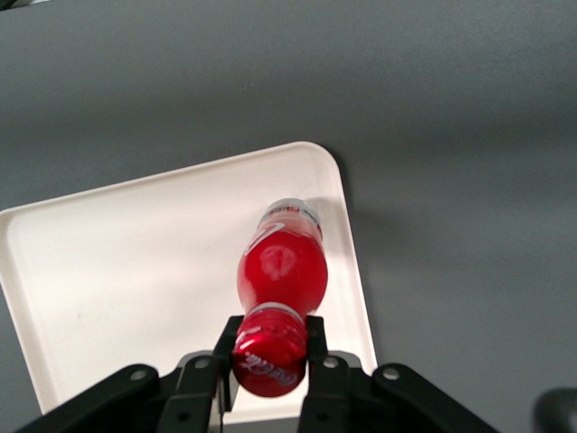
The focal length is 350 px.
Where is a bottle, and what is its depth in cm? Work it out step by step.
Pixel: (281, 277)
Edge pixels: (239, 295), (321, 300)
Span in pixels = sqrt((321 - 239)^2 + (300 - 295)^2) = 82 px
Real span ≈ 4.2 cm
Distance = focal length * real span / span in pixels = 350 * 4.2 / 82 = 17.9 cm
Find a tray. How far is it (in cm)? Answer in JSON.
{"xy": [119, 272], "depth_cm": 35.6}
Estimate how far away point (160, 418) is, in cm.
7.7
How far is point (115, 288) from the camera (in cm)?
35.8
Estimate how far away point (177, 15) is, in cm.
31.4
